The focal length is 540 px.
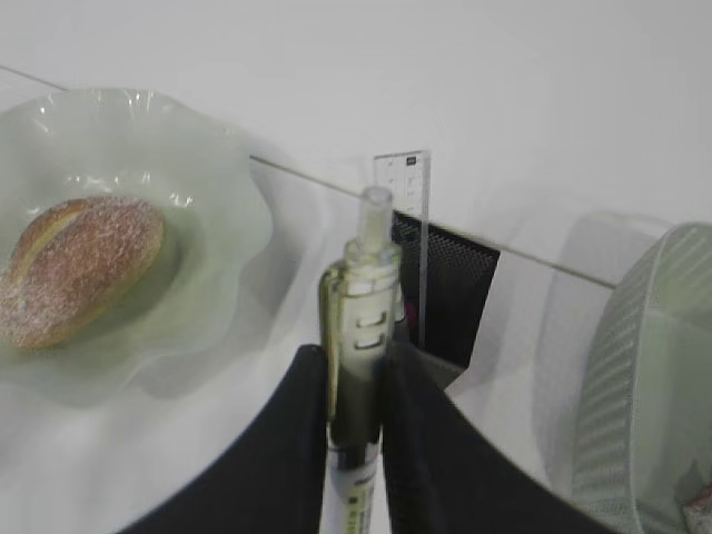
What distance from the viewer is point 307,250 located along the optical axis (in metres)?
0.413

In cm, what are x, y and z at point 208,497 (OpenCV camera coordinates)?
(-1.8, 3.1, 6.7)

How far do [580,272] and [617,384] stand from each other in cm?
13.2

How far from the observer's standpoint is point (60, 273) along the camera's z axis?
0.319 m

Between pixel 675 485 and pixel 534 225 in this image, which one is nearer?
pixel 675 485

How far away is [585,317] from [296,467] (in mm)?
383

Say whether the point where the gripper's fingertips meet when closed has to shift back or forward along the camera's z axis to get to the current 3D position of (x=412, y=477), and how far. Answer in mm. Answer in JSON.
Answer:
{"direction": "back", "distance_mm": 42}

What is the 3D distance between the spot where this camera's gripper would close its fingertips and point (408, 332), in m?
0.244

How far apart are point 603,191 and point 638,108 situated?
0.110 meters

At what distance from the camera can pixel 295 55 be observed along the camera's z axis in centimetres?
50.3

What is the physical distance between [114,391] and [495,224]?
299 mm

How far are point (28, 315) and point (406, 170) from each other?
23.3cm

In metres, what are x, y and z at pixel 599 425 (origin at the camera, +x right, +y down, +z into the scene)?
(0.141, 0.106, 0.323)

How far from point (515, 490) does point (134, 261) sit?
32.4 cm

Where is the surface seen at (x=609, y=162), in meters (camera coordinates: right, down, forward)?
(0.219, -0.072, 0.482)

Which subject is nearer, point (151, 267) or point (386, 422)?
point (386, 422)

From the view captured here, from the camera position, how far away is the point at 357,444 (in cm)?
11.8

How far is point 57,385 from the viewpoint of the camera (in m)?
0.313

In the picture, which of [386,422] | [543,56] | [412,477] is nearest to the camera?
[412,477]

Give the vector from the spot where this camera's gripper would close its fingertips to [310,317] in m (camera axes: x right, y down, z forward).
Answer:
(-0.033, 0.026, 0.267)

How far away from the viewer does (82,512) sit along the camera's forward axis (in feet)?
1.043

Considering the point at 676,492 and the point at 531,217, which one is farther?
the point at 531,217

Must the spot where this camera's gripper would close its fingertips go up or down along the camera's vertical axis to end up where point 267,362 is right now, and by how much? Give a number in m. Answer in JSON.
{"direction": "down", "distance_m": 0.054}

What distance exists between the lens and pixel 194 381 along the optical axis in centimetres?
35.9

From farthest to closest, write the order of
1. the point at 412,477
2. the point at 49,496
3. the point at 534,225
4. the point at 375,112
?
the point at 375,112 → the point at 534,225 → the point at 49,496 → the point at 412,477

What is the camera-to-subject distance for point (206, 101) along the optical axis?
18.44 inches

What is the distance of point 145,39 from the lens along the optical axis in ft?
1.617
